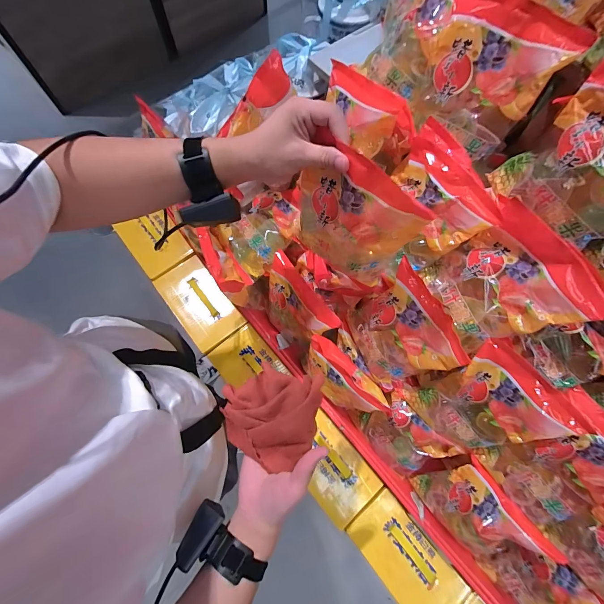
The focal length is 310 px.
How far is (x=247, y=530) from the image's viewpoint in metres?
0.382

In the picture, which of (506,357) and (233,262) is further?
(233,262)

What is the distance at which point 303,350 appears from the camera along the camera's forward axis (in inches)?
25.75

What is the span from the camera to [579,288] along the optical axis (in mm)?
370

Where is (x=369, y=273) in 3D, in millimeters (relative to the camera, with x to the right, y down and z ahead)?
(103, -44, 481)

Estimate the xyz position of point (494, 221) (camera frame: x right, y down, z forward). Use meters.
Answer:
(0.251, -0.105, 0.409)

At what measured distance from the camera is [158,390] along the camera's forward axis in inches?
16.86

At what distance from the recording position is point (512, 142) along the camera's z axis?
49.0cm

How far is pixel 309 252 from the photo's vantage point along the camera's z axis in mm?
618

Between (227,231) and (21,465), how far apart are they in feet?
1.564

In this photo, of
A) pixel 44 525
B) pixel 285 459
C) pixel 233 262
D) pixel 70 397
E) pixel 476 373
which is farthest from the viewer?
pixel 233 262

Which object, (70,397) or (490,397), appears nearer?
(70,397)

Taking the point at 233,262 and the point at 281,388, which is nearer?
the point at 281,388

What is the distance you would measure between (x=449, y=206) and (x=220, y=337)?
517mm

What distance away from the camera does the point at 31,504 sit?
195 mm

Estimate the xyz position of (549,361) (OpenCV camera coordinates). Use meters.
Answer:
(0.361, 0.087, 0.458)

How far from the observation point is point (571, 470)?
1.473 ft

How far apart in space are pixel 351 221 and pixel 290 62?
0.403m

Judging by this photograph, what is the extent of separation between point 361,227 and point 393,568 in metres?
0.604

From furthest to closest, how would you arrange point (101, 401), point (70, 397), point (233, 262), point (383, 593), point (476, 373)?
point (383, 593), point (233, 262), point (476, 373), point (101, 401), point (70, 397)

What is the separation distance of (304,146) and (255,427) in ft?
1.166

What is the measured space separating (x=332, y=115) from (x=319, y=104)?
19mm

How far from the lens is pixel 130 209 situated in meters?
0.393
